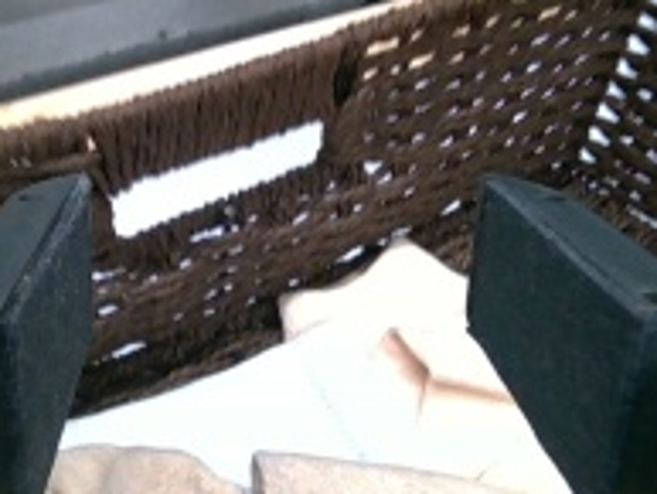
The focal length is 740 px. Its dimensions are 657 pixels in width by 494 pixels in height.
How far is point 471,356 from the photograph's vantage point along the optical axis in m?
0.25

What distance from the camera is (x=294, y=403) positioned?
0.25 metres

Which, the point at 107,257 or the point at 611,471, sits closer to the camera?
the point at 611,471

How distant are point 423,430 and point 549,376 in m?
0.15

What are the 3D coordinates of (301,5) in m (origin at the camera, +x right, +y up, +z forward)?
(-0.063, 0.540, 1.625)

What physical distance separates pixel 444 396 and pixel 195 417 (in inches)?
3.13

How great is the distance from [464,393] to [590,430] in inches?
6.59

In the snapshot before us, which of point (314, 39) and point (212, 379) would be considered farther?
point (212, 379)

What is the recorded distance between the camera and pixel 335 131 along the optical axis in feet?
0.80

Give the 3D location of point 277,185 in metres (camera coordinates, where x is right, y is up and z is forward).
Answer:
(-0.018, 0.020, 0.245)

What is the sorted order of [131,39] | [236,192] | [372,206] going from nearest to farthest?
1. [236,192]
2. [372,206]
3. [131,39]

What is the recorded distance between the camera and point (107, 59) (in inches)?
55.62

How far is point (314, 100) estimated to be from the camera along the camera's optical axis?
0.23m

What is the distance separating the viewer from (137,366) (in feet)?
0.84

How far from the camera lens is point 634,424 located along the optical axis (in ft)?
0.26

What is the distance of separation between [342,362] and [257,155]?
74 mm

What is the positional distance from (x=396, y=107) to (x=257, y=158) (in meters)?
0.05

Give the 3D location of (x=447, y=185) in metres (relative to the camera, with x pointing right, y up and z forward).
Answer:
(0.045, 0.025, 0.301)

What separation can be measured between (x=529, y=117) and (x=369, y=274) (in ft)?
0.30

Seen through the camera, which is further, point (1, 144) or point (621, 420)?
point (1, 144)

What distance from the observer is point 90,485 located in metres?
0.19

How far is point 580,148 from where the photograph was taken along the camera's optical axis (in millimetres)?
348

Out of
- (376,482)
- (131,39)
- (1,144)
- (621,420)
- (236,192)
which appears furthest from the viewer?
(131,39)
